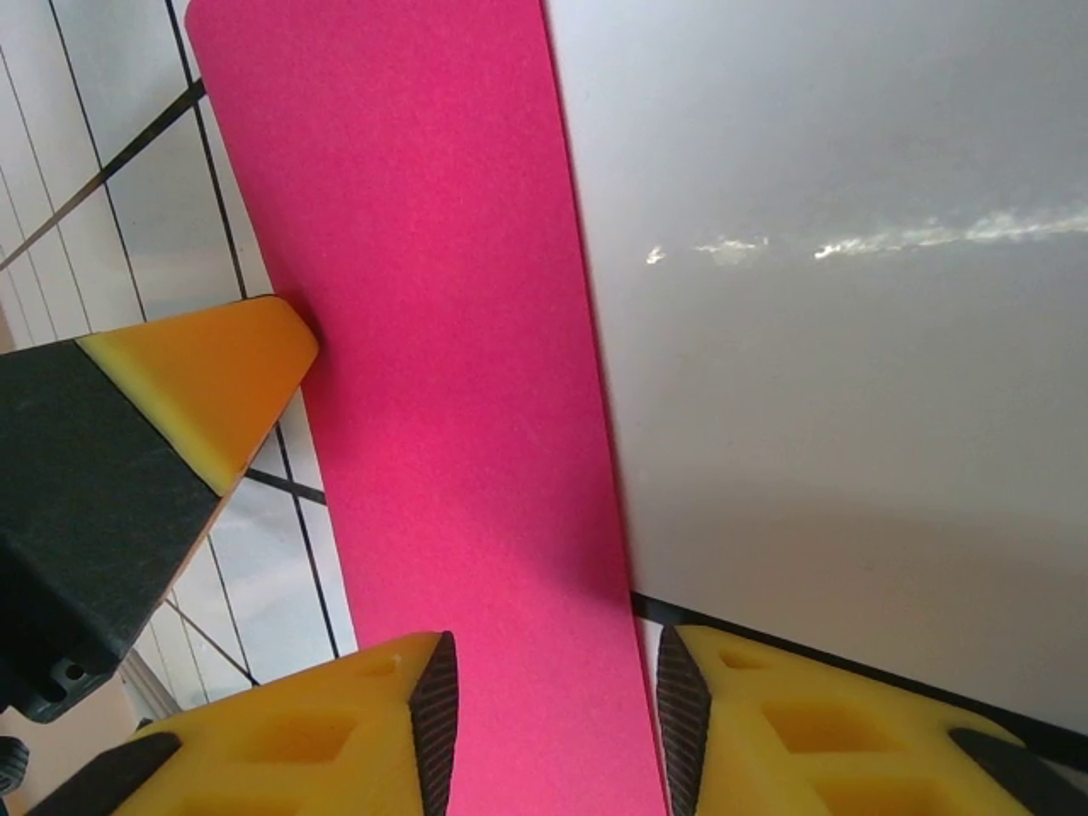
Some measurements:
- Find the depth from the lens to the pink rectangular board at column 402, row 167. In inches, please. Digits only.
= 4.2
